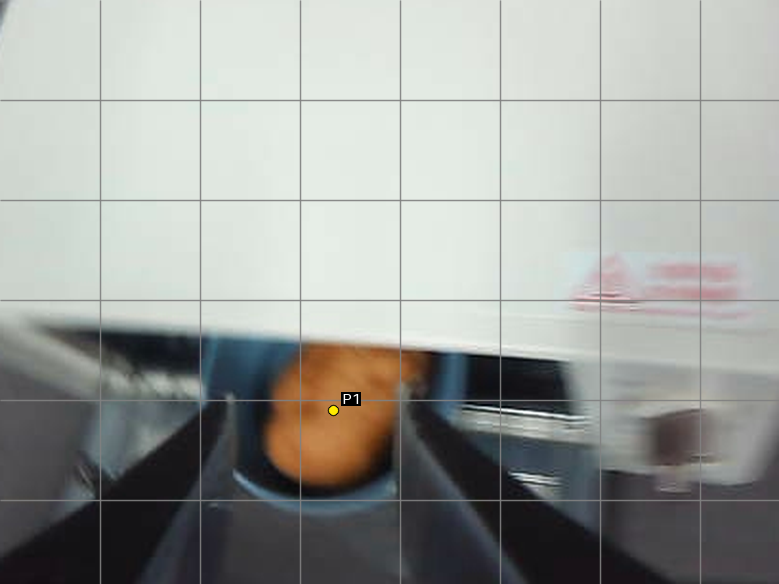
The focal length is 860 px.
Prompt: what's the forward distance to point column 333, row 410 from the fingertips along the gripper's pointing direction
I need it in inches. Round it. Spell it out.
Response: seven inches

